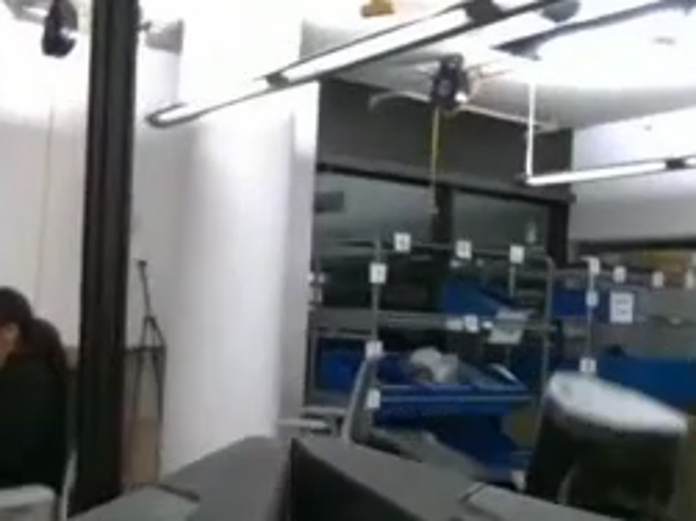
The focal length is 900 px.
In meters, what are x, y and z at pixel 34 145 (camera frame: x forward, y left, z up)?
(4.601, 1.655, 0.611)

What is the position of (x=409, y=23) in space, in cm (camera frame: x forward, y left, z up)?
(341.3, -20.5, 85.8)

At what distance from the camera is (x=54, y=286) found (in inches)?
177.44

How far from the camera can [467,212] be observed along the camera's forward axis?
5.567m

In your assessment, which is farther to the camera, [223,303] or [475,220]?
[475,220]

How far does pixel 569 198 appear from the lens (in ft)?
19.302

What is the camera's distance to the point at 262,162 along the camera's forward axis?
15.460 ft

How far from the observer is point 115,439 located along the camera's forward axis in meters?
0.770

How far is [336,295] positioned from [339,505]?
502.2 centimetres

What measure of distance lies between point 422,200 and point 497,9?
2.352 m

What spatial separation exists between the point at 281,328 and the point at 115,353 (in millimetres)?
3864

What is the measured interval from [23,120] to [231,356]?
5.455ft

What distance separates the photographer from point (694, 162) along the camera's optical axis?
5534 mm

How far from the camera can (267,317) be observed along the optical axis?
4.593 meters

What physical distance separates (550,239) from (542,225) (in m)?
0.101

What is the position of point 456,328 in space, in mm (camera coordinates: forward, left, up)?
(5361, -604, -403)

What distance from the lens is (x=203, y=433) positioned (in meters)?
4.546

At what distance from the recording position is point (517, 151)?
578.9 centimetres

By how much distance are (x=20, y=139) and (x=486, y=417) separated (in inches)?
119.01
